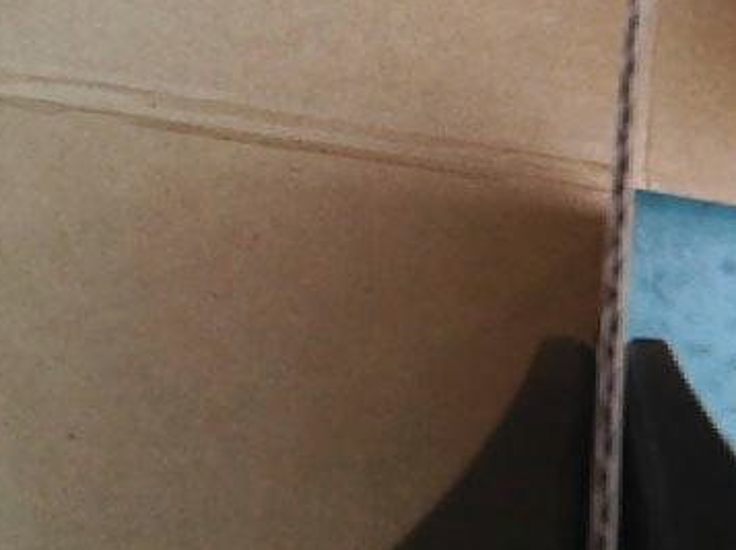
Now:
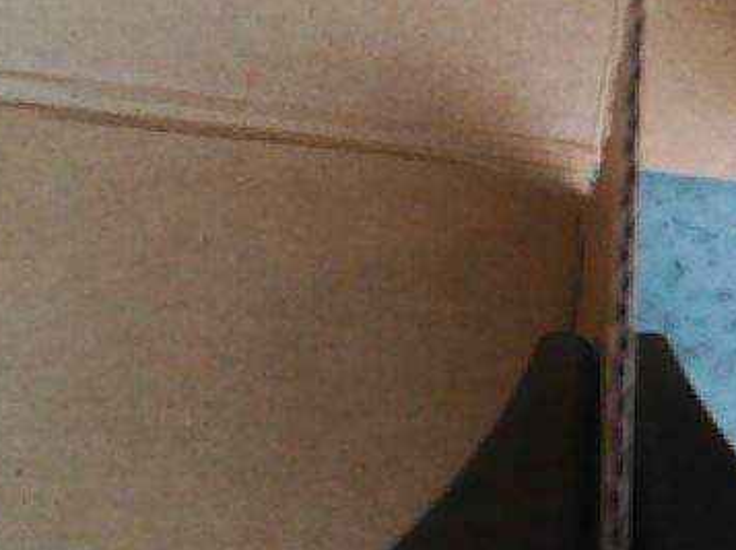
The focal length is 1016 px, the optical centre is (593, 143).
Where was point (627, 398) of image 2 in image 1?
on the gripper
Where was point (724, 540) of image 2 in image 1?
on the gripper
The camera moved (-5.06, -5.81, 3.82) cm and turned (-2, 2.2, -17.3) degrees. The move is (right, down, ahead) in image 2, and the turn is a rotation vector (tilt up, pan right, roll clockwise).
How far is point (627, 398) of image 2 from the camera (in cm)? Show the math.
Same point in image 1: it moves with the camera, so can't triangulate
Depth ≈ 10.2 cm
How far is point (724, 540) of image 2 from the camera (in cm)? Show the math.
Same point in image 1: it moves with the camera, so can't triangulate
Depth ≈ 7.8 cm
